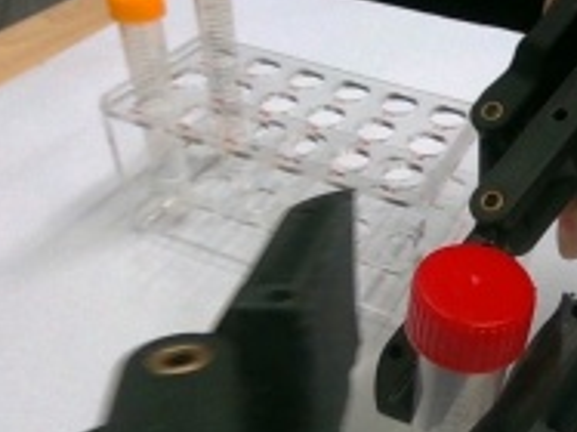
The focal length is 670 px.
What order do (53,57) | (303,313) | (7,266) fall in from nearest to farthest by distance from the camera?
(303,313) → (7,266) → (53,57)

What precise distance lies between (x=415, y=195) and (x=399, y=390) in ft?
0.44

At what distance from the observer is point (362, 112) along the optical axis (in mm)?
296

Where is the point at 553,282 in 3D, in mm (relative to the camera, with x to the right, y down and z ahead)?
(126, 32, 302)

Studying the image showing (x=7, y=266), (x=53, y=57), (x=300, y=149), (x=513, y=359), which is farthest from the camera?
(x=53, y=57)

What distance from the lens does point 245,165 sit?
0.29m

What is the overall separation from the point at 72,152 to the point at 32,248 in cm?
7.9

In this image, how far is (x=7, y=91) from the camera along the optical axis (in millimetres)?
464

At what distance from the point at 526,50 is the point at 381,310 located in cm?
17.4

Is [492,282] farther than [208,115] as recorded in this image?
No

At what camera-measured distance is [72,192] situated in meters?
0.38

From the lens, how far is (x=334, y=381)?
0.09m

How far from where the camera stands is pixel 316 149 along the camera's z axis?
0.28m

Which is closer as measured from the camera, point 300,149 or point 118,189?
point 300,149

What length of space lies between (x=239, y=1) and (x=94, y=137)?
0.20 m

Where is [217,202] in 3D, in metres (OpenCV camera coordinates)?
(-0.029, -0.006, 0.309)

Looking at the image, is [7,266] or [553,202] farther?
[7,266]

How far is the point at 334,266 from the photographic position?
90 millimetres

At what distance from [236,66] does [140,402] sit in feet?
0.91

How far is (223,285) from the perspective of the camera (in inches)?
12.55

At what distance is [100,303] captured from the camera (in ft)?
1.04

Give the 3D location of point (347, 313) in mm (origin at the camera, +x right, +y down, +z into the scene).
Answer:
(9, 14, 95)

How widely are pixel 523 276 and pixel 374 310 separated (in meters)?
0.19
